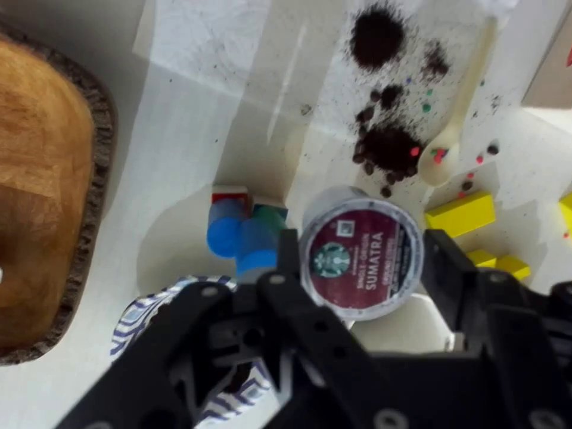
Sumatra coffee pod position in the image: (362,260)
